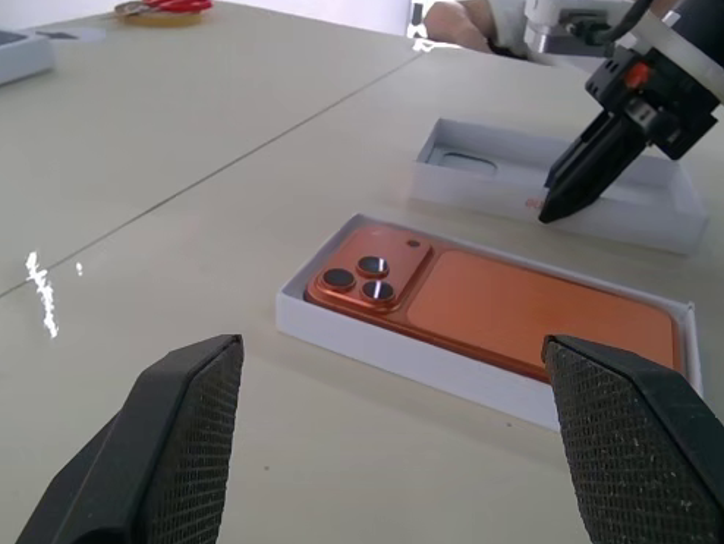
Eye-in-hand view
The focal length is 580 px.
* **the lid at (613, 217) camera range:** 0.366m
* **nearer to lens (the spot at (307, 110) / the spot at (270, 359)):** The spot at (270, 359)
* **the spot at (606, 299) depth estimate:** 0.277m
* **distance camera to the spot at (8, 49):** 0.510m
